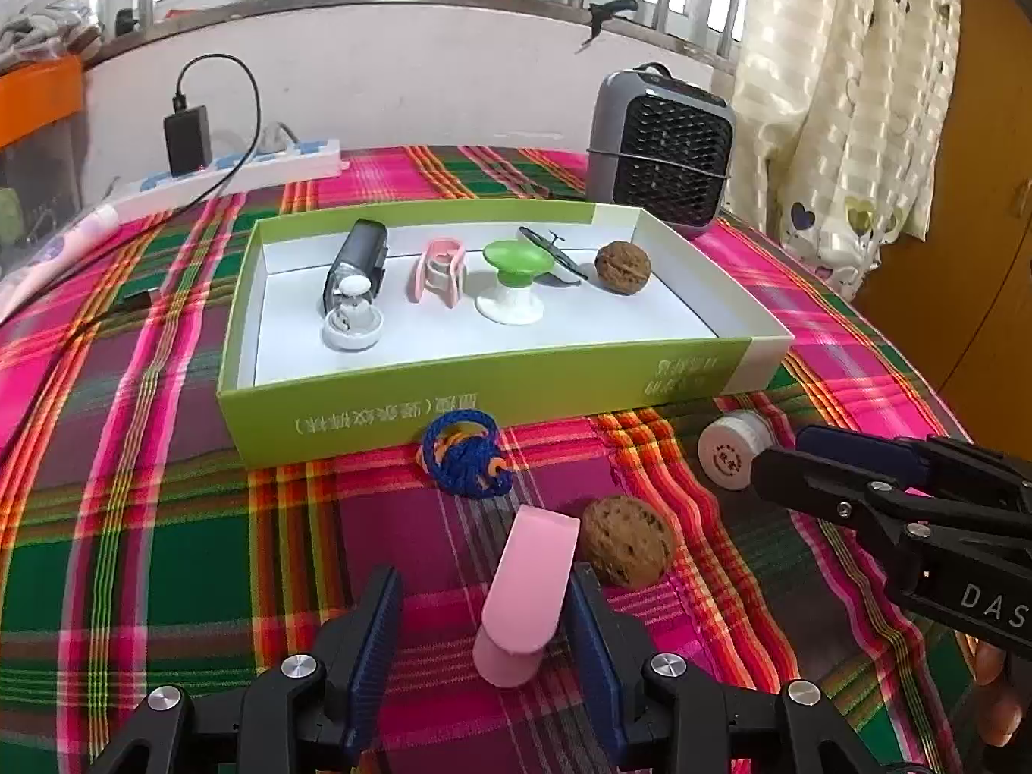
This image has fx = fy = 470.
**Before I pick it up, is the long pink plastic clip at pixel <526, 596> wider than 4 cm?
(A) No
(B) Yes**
(A)

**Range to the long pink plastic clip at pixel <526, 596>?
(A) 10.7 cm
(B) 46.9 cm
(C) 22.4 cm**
(A)

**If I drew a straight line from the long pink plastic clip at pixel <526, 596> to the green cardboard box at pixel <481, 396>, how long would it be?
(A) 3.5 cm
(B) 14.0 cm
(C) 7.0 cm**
(C)

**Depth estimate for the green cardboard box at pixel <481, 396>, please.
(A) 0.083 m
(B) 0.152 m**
(B)

